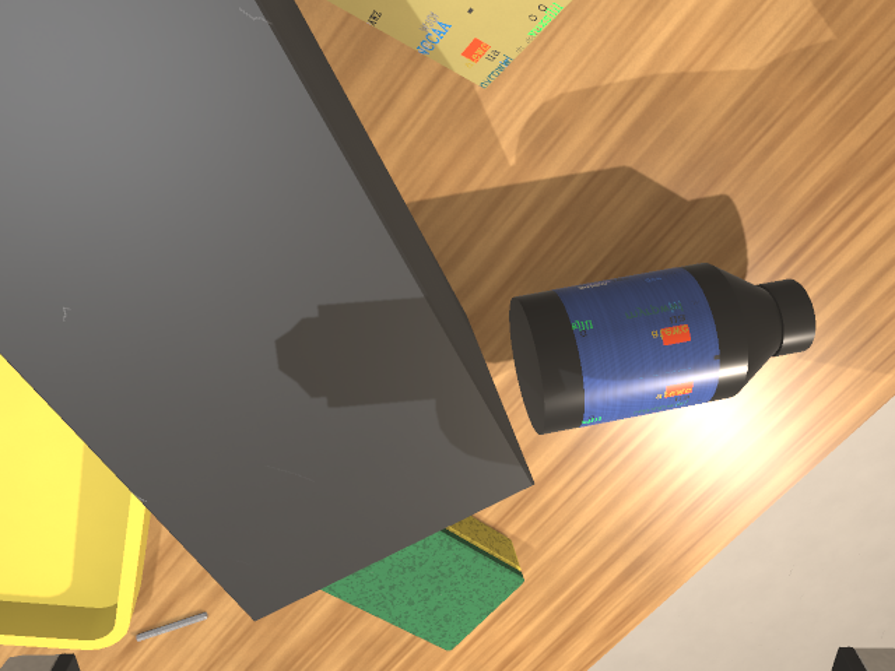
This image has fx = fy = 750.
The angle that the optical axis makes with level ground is 62°.
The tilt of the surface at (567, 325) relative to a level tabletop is 57°.
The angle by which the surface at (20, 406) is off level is 0°.
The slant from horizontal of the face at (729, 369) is 3°.
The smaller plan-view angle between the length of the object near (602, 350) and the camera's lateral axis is 7°.
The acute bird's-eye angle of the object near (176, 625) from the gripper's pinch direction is 15°.
